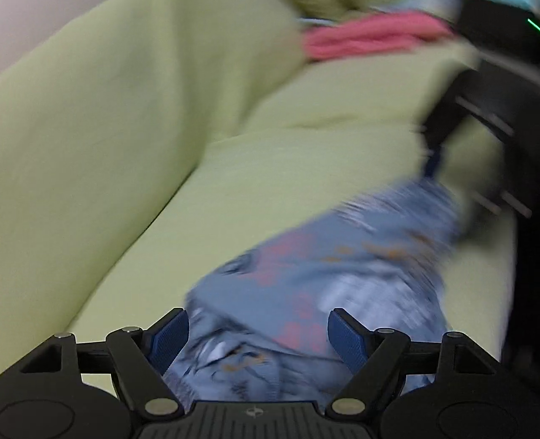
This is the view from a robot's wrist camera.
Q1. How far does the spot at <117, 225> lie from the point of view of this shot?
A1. About 53.9 cm.

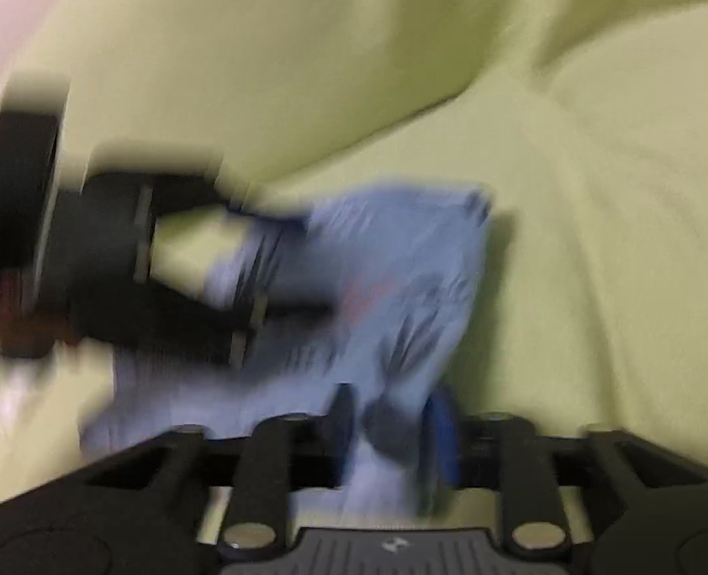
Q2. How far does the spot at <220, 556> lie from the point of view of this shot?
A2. About 5.7 cm.

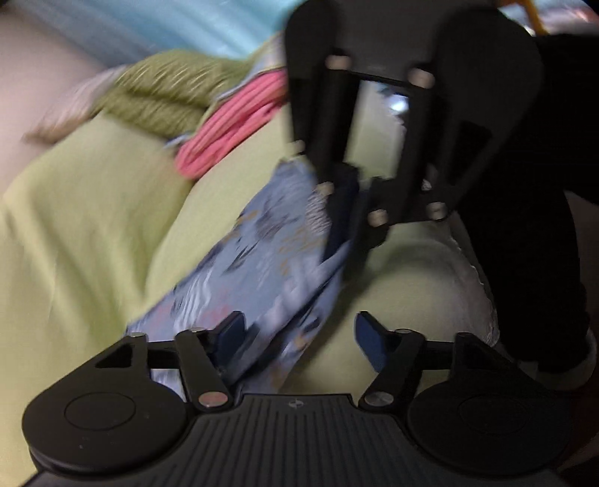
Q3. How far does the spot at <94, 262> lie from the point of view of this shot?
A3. About 51.3 cm.

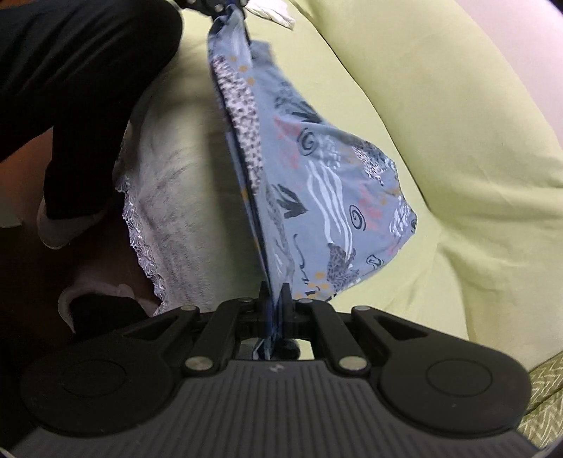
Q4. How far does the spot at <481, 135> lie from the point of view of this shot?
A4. About 43.1 cm.

